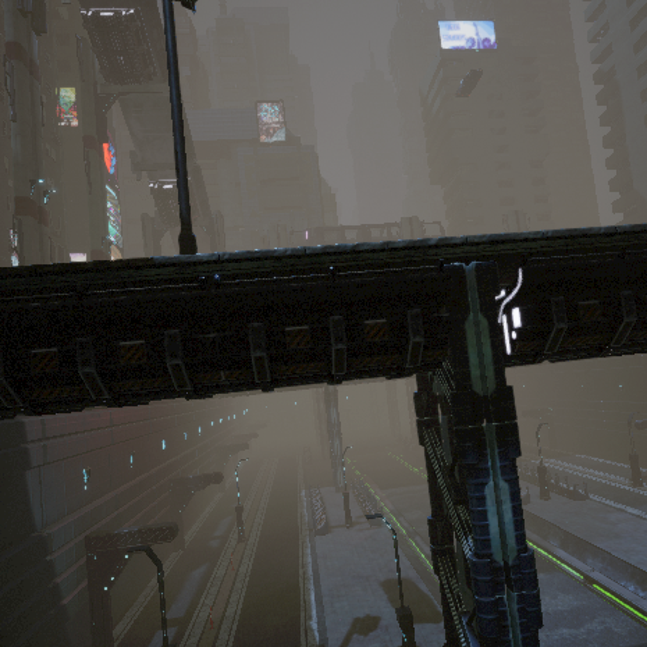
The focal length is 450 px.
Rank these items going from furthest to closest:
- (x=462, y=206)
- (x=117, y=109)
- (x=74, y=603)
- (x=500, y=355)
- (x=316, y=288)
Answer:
(x=117, y=109), (x=462, y=206), (x=74, y=603), (x=500, y=355), (x=316, y=288)

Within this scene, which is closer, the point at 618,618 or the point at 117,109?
the point at 618,618

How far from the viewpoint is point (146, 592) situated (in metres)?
23.6

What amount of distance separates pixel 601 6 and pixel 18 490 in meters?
80.5

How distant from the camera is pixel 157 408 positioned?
3006cm

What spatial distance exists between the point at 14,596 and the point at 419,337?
600 inches

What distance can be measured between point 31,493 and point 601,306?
1817 cm

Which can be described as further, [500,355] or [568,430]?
[568,430]

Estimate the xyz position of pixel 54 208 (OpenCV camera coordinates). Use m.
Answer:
(-23.01, -9.77, 40.34)

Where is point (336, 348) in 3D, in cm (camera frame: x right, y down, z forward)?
(23, 44, 741)

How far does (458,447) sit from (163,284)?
6.01m

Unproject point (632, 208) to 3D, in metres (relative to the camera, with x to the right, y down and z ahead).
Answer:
(39.36, -14.53, 56.20)

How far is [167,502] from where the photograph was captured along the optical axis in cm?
2967

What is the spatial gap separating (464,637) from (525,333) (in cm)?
630

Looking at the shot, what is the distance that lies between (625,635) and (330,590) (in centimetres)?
1271

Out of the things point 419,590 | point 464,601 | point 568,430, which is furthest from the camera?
point 568,430

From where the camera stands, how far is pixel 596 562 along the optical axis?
22.1 m

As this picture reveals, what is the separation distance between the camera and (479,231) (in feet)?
238

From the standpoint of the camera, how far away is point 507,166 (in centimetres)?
7519

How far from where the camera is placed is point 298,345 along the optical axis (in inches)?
295

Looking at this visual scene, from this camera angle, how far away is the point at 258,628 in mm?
18435

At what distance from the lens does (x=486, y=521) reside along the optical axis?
7571 mm
